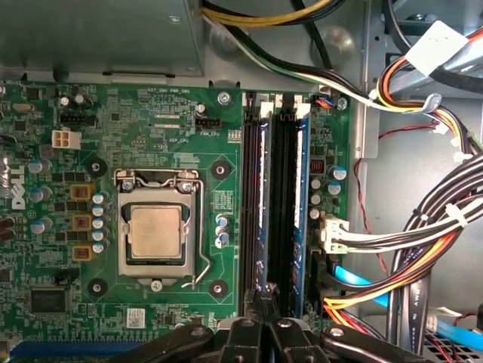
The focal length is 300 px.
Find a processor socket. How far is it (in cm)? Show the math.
Pixel: (155, 234)
Edges: (156, 206), (156, 258)
Apparent size = 258 - 206 = 52 px
Physical size: about 3.2 cm
Distance from the camera = focal length * physical size / apparent size = 300 * 3.2 / 52 = 18.5 cm
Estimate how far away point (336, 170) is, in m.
0.18
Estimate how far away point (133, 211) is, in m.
0.18
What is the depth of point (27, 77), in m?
0.18
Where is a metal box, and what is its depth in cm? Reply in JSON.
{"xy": [97, 34], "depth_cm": 12.9}
